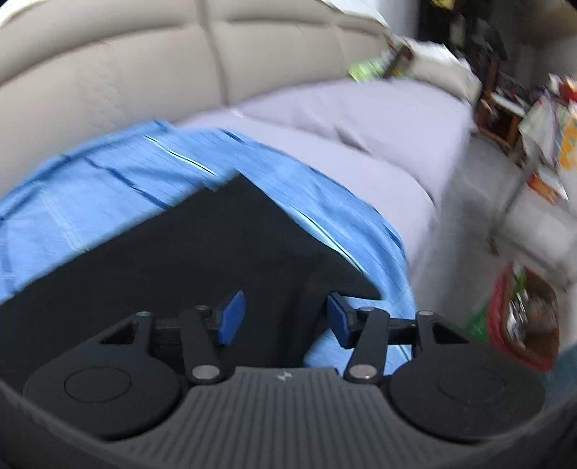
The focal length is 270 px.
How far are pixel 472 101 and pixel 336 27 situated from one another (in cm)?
85.1

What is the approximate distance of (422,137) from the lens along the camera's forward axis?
551mm

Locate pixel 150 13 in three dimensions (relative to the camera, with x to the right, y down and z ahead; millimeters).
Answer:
(-313, -500, 420)

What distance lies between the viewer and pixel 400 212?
33.7cm

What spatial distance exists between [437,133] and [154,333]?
2.429 feet

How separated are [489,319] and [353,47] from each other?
1235 millimetres

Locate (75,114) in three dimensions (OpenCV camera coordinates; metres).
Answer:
(-0.399, -0.214, 0.364)

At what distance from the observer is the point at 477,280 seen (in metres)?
0.790

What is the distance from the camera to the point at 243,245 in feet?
0.694

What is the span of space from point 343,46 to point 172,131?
3.189ft

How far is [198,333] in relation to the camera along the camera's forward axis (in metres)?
0.073

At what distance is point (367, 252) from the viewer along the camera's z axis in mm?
266

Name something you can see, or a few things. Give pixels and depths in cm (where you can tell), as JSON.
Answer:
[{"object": "lilac seat cover", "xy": [361, 119], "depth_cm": 57.6}, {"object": "red basket", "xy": [523, 318]}, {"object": "blue cloth", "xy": [108, 181], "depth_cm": 31.1}]

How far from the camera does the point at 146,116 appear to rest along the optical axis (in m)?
0.481

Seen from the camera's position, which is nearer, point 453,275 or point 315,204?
point 315,204

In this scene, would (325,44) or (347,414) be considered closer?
(347,414)

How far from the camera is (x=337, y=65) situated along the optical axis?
0.964m

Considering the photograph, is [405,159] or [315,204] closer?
[315,204]
